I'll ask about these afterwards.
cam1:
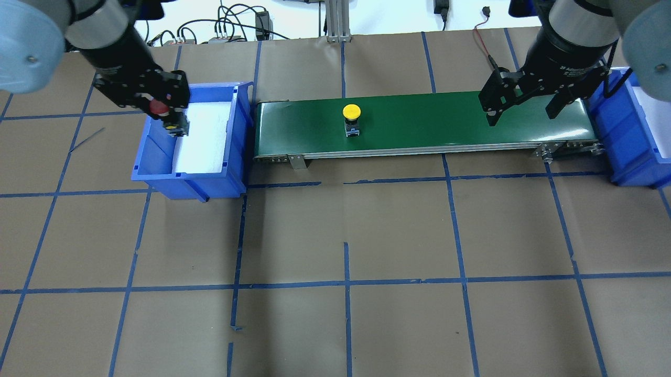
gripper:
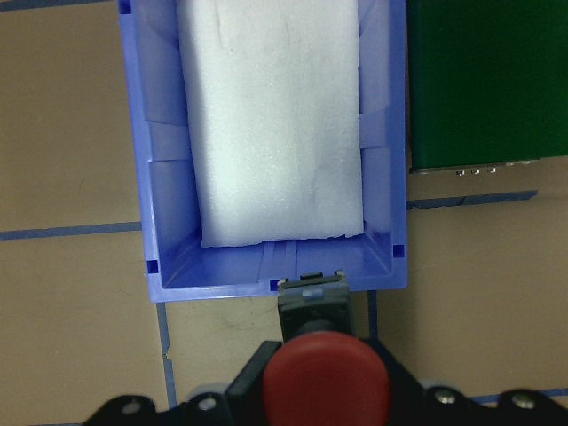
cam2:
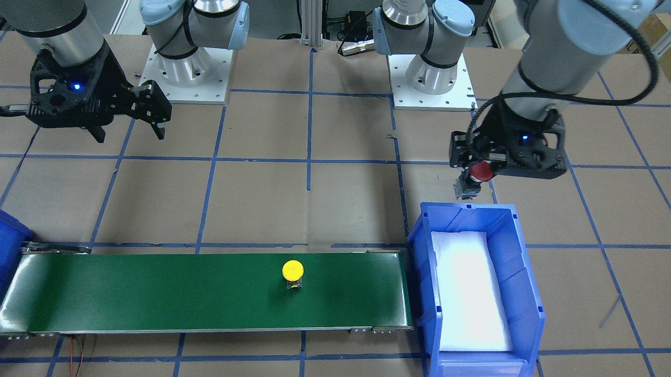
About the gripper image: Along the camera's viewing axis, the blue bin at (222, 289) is 32.0 centimeters out.
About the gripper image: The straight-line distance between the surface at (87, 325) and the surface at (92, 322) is 0.7 centimeters.
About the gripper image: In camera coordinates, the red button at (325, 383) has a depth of 12.0 centimeters.
